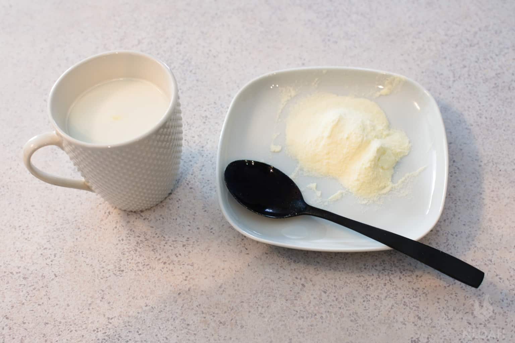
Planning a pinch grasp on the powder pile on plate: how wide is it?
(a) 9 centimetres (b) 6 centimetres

(a)

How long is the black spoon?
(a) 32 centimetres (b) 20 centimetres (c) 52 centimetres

(b)

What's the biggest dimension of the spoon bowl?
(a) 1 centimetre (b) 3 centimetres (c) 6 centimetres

(c)

